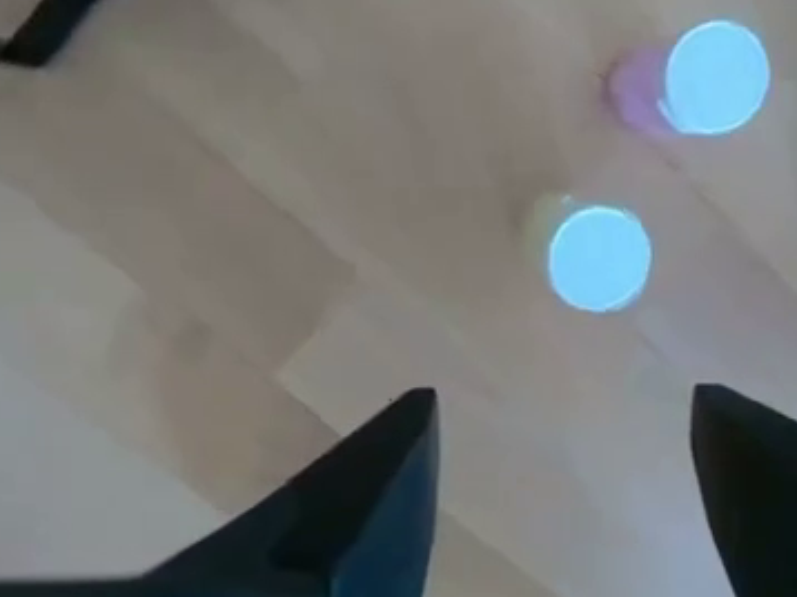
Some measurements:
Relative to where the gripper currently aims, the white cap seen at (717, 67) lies 4 cm to the right and 5 cm up.
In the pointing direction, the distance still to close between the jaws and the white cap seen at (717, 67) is 8 cm.
